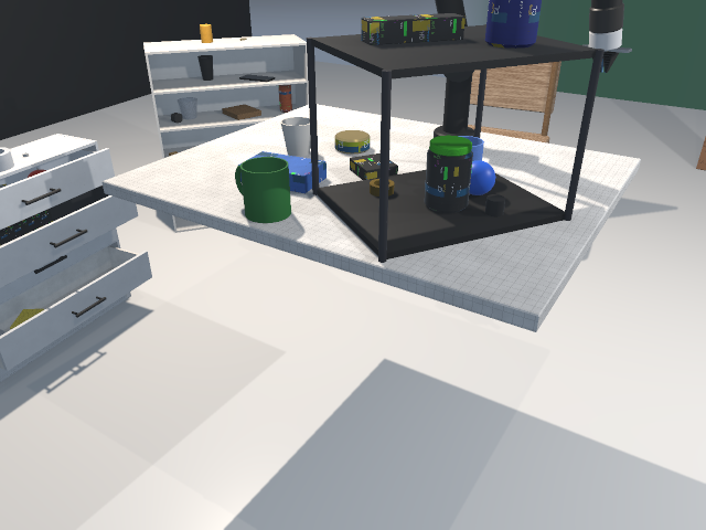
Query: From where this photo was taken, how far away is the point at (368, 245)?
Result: 100.0 centimeters
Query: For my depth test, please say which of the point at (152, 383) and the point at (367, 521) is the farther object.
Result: The point at (152, 383)
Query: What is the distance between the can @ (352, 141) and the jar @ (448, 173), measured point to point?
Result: 40.5 centimeters
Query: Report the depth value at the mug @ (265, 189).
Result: 105.1 centimeters
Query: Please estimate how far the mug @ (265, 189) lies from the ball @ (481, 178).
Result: 40.3 centimeters
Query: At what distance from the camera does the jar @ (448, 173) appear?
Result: 104.7 centimeters
